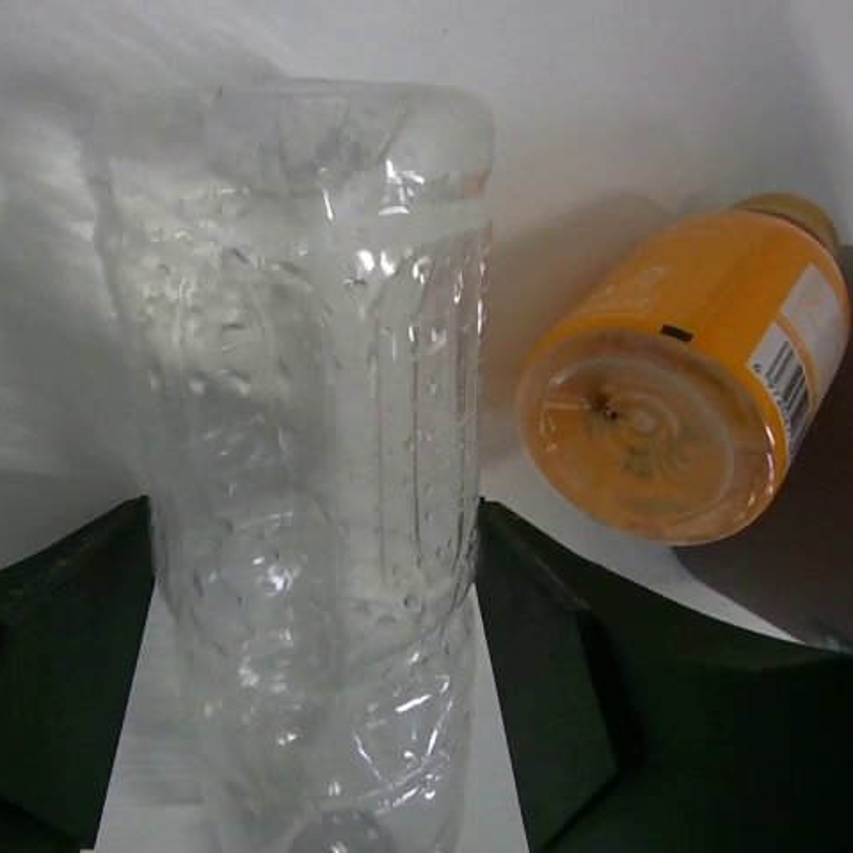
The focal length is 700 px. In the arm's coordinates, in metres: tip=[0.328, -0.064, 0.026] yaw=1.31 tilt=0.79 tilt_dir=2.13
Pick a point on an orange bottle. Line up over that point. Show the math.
Orange bottle: pixel (669, 400)
Where the gripper would land: (311, 514)
Offset right in the picture ≈ 0.069 m
Offset up in the picture ≈ 0.022 m
Picture right, in the arm's axes = (cos(yaw), sin(yaw)) = (cos(1.31), sin(1.31)) = (0.258, 0.966)
Picture up, in the arm's axes = (-sin(yaw), cos(yaw)) = (-0.966, 0.258)
Move = offset right × picture right + offset up × picture up = 0.069 × (0.258, 0.966) + 0.022 × (-0.966, 0.258) = (-0.003, 0.072) m
New position = tip + move = (0.328, -0.064) + (-0.003, 0.072) = (0.325, 0.008) m
Distance to move = √((-0.003)² + 0.072²) = 0.072 m
Already lined up (within 0.02 m)? 0.072 ≥ 0.02, so no
